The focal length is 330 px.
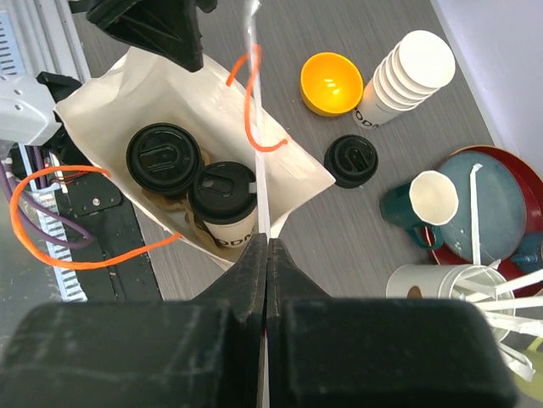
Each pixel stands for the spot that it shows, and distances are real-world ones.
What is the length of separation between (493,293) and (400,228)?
0.595 feet

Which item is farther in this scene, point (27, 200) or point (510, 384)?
point (27, 200)

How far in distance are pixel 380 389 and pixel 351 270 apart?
0.563 metres

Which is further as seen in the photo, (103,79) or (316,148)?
(316,148)

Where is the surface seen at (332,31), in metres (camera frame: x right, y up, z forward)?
(0.116, 0.335, 0.646)

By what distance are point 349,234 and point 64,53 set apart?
55.9 centimetres

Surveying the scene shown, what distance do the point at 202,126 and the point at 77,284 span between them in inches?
11.73

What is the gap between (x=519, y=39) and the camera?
61.1 centimetres

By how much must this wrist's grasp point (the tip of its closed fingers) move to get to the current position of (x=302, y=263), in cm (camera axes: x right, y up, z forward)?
(5.2, -8.1, 40.5)

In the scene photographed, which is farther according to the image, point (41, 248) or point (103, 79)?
point (41, 248)

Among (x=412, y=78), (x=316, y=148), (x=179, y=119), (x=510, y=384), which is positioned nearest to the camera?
(x=510, y=384)

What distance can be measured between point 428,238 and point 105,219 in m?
0.500

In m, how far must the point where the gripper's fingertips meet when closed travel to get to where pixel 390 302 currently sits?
0.117

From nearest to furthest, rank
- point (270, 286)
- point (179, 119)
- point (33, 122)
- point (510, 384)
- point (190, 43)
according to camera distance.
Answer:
point (510, 384)
point (270, 286)
point (190, 43)
point (33, 122)
point (179, 119)

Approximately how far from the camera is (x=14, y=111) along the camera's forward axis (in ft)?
1.075

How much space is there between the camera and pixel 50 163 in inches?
20.14

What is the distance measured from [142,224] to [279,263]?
1.497ft

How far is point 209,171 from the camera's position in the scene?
412 mm

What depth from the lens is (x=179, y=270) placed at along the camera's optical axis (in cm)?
51.2

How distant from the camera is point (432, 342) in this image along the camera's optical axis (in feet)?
0.103

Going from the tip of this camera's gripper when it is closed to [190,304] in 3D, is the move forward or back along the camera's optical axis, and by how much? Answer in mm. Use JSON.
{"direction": "back", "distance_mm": 116}

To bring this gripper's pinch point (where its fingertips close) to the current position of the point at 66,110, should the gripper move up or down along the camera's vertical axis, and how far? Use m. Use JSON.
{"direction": "up", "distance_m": 0.094}

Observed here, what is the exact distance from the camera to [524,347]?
60.2 centimetres

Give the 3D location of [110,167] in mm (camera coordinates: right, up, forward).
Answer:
(-179, 39, 364)

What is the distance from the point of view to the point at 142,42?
0.775 ft

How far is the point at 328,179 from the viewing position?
29.2 centimetres

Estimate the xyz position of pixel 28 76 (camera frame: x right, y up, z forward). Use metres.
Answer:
(-0.267, 0.139, 0.358)
